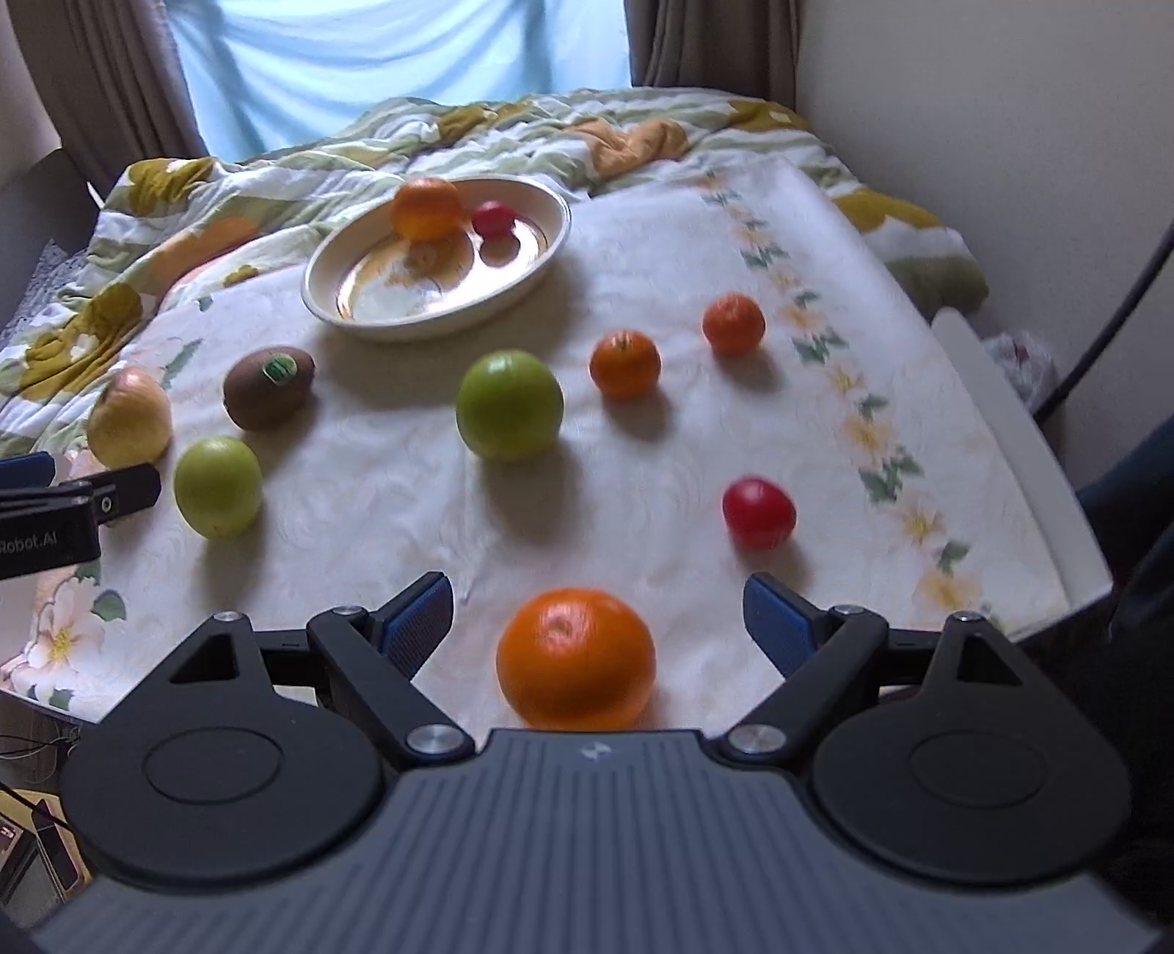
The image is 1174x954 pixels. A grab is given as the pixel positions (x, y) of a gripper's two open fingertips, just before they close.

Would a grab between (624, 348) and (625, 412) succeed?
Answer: Yes

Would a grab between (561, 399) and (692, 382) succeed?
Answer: No

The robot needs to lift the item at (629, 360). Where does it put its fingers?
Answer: [[580, 386], [670, 374]]

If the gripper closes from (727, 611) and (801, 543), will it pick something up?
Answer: No

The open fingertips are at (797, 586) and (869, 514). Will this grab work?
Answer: No

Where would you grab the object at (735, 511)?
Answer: [[710, 556], [792, 489]]

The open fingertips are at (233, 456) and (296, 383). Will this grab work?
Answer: No

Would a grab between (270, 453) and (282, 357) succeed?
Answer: Yes

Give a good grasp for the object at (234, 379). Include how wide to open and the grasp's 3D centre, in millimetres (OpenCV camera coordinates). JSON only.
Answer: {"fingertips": [[225, 427], [333, 377]], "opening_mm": 82, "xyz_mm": [-197, -30, 300]}

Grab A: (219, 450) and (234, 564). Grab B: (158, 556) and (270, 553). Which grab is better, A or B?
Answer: A

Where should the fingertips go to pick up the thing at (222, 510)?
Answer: [[186, 548], [271, 447]]

